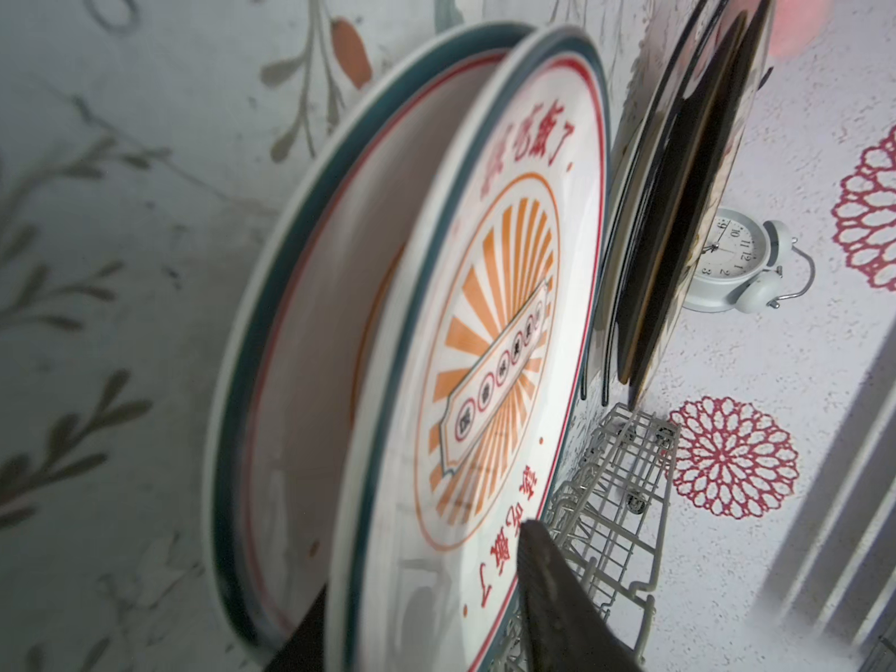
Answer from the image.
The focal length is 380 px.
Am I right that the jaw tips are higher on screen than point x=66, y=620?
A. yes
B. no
A. yes
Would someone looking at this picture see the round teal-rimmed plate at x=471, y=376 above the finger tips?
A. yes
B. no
A. yes
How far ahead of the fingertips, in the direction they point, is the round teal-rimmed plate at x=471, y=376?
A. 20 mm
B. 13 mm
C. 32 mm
C. 32 mm
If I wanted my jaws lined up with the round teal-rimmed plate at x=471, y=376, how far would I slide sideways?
Right: 6 mm
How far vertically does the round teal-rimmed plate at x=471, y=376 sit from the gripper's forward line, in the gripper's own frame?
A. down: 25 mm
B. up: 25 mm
B. up: 25 mm
